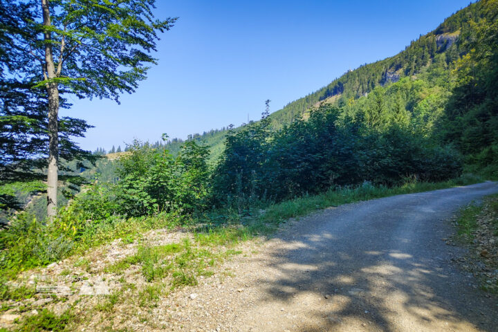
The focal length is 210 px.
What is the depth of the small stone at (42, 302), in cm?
350.2
